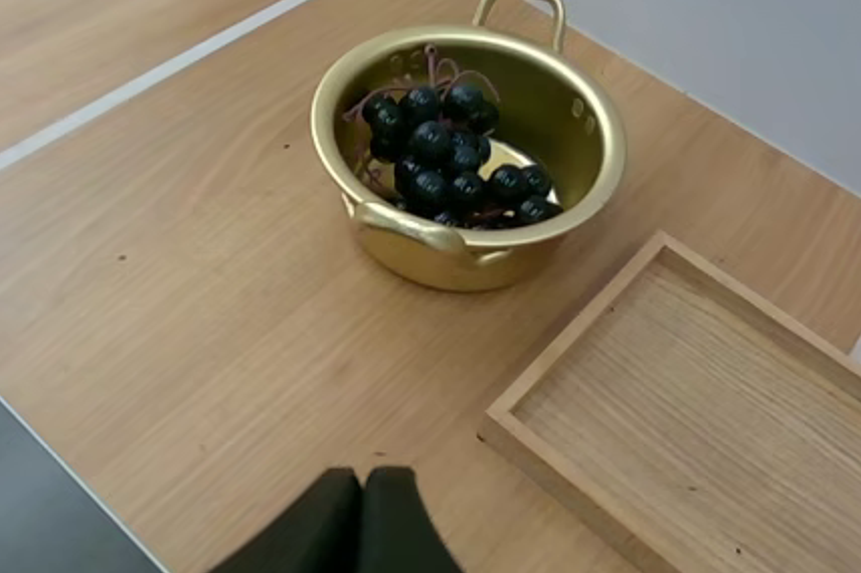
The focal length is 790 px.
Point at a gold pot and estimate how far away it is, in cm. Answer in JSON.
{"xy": [560, 121], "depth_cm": 46.0}
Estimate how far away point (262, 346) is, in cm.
39.9
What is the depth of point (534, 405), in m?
0.39
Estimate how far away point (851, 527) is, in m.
0.37
